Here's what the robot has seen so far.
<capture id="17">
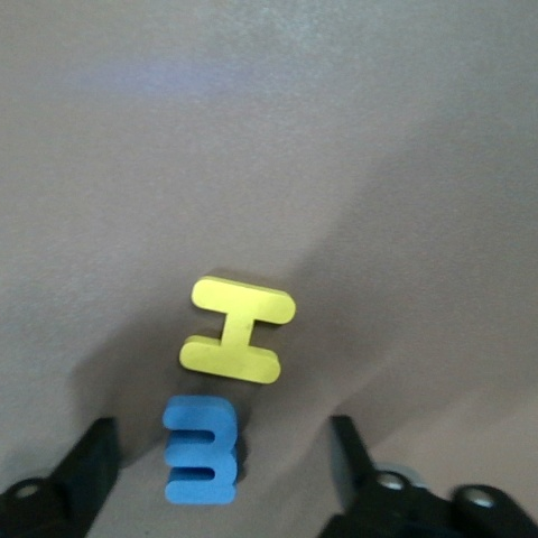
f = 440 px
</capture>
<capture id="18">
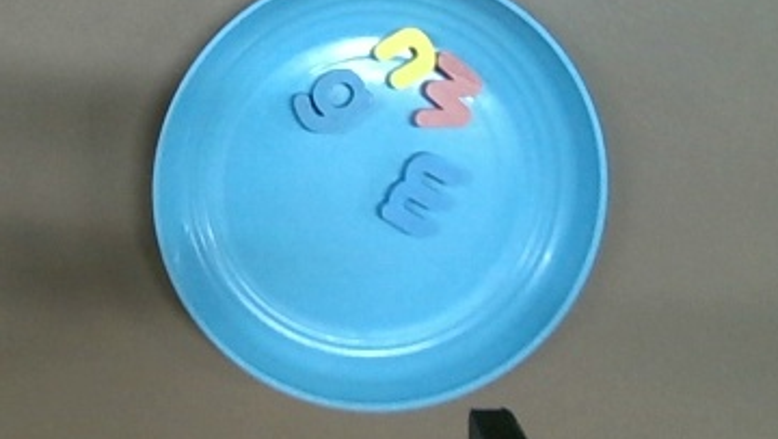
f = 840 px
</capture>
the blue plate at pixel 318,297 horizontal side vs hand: Right
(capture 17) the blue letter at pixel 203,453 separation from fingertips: 2.2 centimeters
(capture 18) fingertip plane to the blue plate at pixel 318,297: 21.6 centimeters
